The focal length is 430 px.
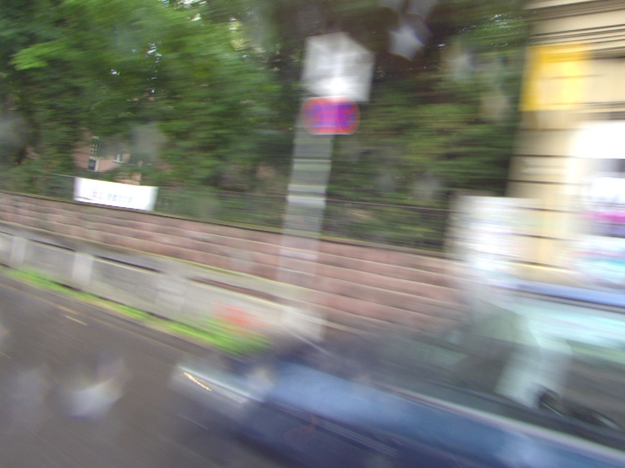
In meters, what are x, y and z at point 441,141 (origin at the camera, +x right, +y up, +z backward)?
(1.89, 1.30, -6.17)

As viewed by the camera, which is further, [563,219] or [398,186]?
[398,186]

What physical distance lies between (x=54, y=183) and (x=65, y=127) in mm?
1521

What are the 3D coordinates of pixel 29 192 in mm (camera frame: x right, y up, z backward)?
(-8457, 1195, -13795)

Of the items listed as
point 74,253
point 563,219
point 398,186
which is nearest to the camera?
point 563,219

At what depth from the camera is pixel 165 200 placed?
390 inches

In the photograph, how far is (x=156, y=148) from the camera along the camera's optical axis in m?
11.8

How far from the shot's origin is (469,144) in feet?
20.2

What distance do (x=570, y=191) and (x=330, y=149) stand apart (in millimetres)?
3736

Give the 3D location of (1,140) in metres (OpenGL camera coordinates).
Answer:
(-9.86, 2.89, -14.76)

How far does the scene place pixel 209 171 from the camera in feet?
30.6

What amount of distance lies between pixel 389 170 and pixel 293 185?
1.87 meters

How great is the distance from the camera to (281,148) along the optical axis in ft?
29.3

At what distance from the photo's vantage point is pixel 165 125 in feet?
34.1

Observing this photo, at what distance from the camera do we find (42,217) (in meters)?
12.0

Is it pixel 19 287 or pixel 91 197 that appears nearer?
pixel 19 287

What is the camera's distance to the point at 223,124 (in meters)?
9.30

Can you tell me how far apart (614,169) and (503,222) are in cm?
137

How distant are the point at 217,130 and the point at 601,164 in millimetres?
7075

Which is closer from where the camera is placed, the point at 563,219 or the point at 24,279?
the point at 563,219

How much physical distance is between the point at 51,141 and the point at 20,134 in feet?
19.4

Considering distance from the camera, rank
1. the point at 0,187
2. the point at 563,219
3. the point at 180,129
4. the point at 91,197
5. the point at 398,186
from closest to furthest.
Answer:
the point at 563,219 < the point at 398,186 < the point at 180,129 < the point at 91,197 < the point at 0,187

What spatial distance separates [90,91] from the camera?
14.6 m
